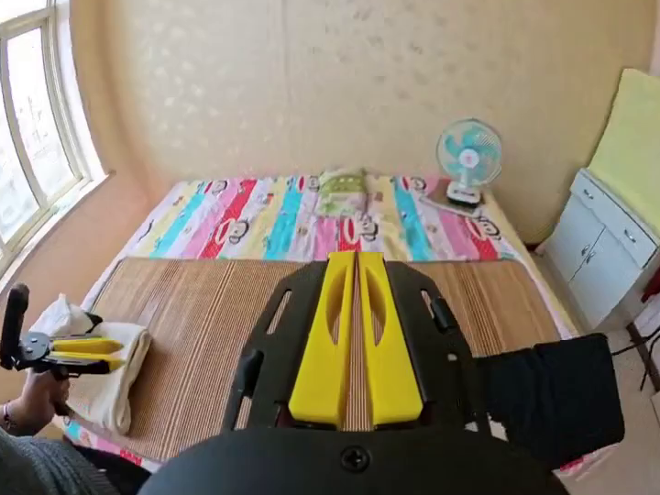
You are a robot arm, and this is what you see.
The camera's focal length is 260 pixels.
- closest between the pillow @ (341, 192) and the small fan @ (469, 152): the small fan
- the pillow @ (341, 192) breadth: 0.28 meters
